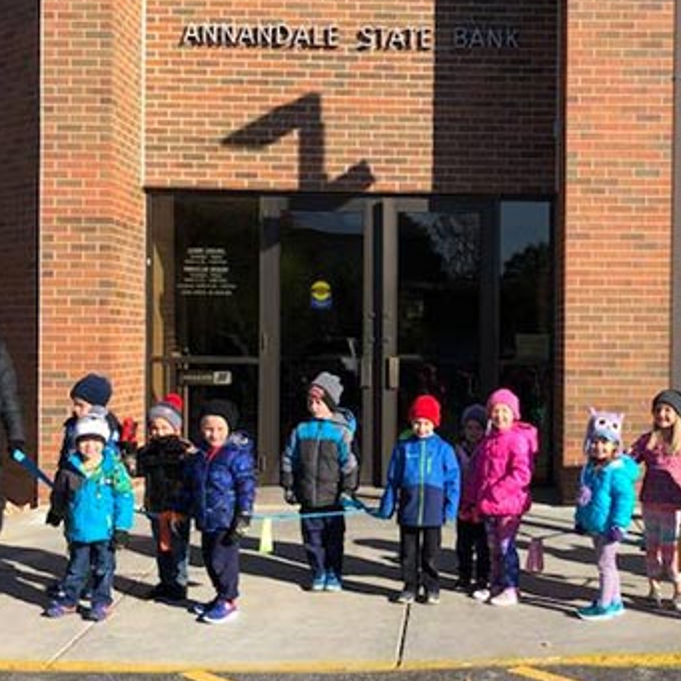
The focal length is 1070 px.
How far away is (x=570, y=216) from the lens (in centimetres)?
963

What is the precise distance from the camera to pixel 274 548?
811 cm

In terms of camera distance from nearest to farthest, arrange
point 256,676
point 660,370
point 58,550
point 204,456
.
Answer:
point 256,676, point 204,456, point 58,550, point 660,370

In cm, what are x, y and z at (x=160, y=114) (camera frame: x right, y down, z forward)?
(-172, -216, 1039)

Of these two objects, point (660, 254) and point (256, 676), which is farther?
point (660, 254)

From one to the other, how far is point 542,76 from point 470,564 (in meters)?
5.41

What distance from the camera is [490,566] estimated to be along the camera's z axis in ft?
22.7

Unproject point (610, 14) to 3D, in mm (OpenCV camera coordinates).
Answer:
(2430, -2927, 9690)

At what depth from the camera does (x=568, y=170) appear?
963cm

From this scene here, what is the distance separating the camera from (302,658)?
5.48 meters

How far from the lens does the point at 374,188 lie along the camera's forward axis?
10302 mm

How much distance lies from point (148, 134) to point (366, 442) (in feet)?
11.9

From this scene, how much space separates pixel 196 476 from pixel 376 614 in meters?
1.34

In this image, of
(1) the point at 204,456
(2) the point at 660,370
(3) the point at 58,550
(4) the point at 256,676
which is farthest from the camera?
(2) the point at 660,370

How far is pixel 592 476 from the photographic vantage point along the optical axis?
6.41 metres

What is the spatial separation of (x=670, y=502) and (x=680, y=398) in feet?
2.14

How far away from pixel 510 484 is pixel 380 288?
13.7 ft

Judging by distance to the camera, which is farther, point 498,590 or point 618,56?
point 618,56

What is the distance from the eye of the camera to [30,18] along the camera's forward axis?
9.80 metres

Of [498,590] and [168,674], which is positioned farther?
[498,590]

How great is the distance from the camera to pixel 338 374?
34.1 ft

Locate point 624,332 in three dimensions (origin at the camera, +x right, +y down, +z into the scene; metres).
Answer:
(2.56, -0.07, 9.59)

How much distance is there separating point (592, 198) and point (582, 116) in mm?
743
